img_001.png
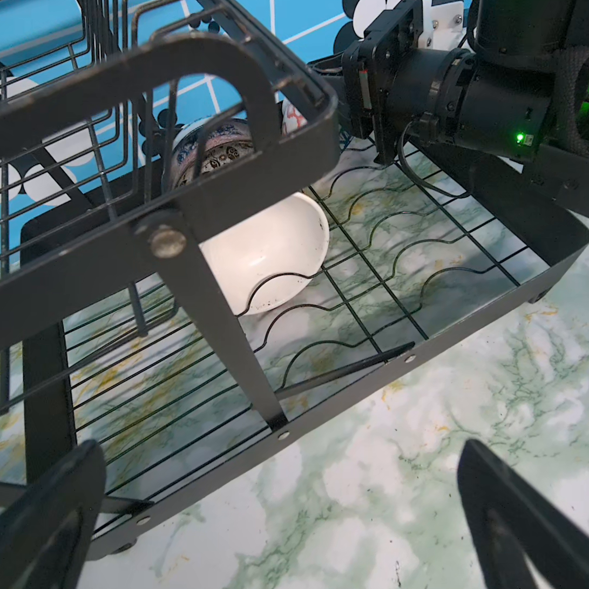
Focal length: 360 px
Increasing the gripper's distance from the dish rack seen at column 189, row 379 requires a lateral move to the right.
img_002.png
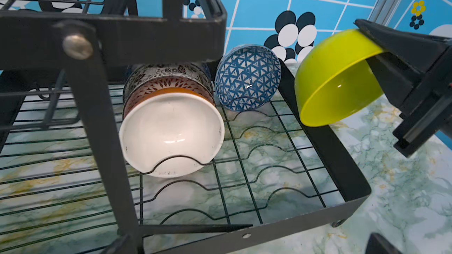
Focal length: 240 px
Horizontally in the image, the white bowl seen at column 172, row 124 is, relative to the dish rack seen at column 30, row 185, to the right.
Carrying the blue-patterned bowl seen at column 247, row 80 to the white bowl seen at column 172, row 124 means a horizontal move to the left in the frame.
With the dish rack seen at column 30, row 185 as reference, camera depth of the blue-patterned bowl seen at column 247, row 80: farther.
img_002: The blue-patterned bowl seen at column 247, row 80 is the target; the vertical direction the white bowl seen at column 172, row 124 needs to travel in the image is up.
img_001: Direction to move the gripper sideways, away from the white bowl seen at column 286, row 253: left.
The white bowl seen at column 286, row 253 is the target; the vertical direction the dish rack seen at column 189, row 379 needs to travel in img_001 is up.
